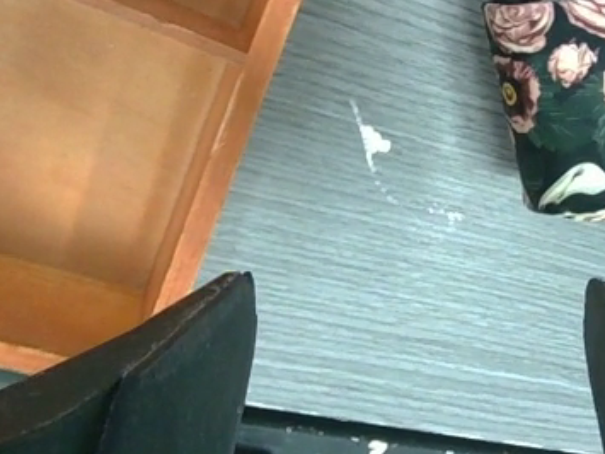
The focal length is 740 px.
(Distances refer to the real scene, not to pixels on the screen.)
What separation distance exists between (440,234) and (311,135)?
2.17 inches

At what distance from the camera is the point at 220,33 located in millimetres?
180

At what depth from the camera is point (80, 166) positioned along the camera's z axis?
0.713 ft

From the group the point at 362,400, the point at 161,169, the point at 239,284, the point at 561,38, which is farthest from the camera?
the point at 362,400

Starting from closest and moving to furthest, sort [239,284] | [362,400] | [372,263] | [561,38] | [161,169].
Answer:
[239,284]
[561,38]
[161,169]
[372,263]
[362,400]

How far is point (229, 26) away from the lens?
0.652ft

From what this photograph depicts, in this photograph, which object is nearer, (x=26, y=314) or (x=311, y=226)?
(x=26, y=314)

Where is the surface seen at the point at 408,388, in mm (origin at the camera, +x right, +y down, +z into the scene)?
(39, 58, 263)

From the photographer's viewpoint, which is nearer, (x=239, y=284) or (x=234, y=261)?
(x=239, y=284)

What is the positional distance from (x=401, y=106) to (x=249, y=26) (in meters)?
0.063

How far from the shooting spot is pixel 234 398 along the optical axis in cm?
14.0

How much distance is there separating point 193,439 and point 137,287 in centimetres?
12.1

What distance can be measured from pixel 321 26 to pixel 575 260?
4.78 inches

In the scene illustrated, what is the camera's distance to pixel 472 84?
22.3 cm

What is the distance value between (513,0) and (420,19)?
0.028m

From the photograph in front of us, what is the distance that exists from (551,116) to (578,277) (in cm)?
8.4

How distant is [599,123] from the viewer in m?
0.192

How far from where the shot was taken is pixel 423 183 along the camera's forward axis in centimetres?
23.4

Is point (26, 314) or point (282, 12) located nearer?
point (282, 12)

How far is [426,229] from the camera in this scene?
0.789ft

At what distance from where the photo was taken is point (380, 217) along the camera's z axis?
0.778 feet

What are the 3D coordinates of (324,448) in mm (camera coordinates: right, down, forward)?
(9, 79, 267)

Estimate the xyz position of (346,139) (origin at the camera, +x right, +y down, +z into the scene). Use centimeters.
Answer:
(1.4, -2.7, 22.6)
